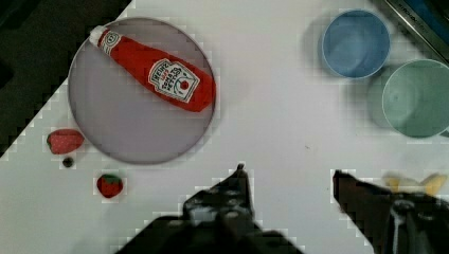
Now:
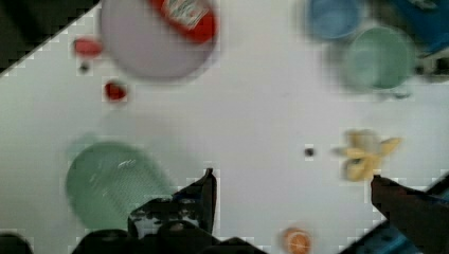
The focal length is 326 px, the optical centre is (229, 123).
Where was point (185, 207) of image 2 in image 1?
on the gripper
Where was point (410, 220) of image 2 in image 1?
on the gripper
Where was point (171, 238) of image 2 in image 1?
on the gripper
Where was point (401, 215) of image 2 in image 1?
on the gripper
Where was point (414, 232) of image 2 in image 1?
on the gripper
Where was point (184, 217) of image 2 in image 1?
on the gripper
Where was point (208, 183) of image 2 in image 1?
on the gripper
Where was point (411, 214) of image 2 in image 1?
on the gripper
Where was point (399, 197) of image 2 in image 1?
on the gripper
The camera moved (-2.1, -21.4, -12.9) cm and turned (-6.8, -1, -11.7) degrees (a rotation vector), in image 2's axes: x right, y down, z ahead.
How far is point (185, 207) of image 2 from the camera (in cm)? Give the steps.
Same point in image 1: it moves with the camera, so can't triangulate
Depth by eye: about 11.7 cm
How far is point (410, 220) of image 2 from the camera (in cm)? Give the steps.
Same point in image 1: it moves with the camera, so can't triangulate
Depth by eye: about 13.6 cm
